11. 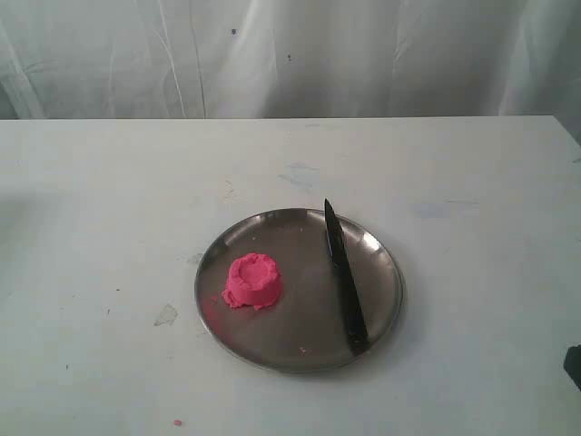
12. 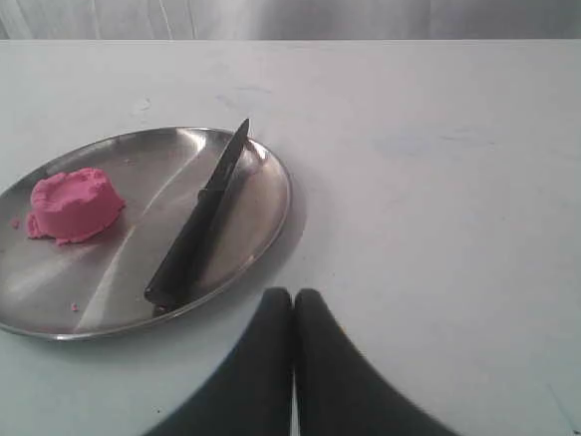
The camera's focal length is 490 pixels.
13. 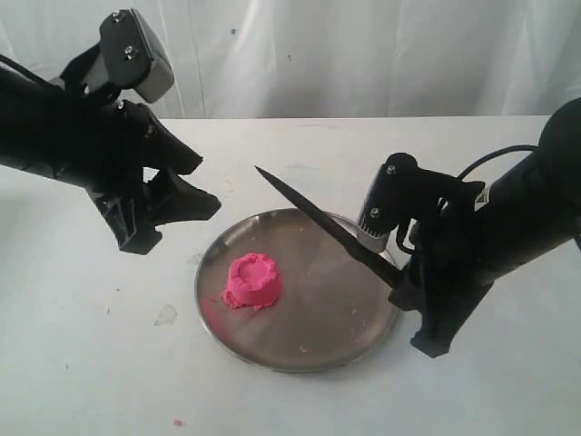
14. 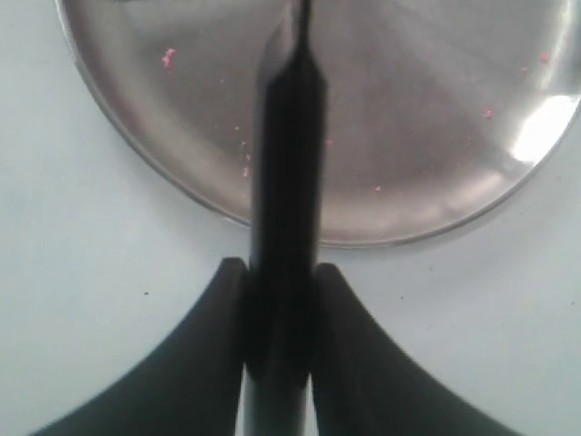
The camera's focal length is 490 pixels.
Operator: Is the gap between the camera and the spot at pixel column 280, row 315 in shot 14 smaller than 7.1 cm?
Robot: Nope
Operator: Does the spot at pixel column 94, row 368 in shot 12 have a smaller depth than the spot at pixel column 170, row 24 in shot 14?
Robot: Nope
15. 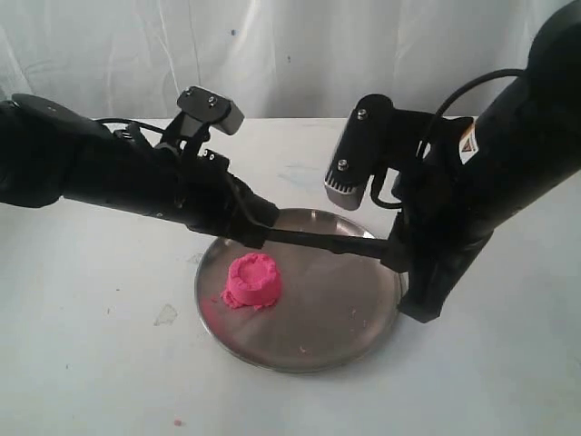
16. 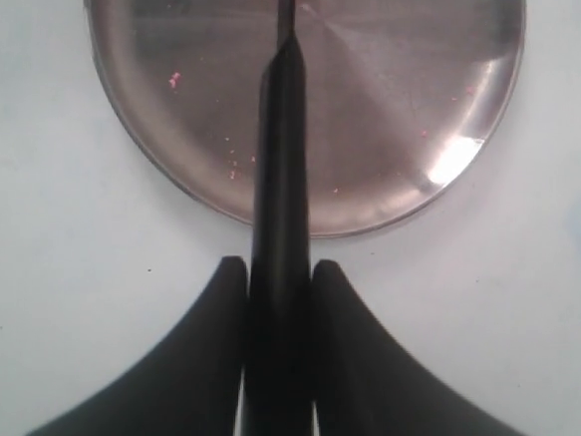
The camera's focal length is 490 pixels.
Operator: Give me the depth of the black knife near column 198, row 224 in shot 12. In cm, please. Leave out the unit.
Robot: 39.2
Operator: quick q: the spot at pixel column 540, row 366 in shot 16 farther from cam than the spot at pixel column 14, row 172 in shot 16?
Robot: Yep
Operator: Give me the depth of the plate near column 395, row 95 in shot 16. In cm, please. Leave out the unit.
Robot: 31.9
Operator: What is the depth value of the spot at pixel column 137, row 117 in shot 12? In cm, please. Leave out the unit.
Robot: 60.6
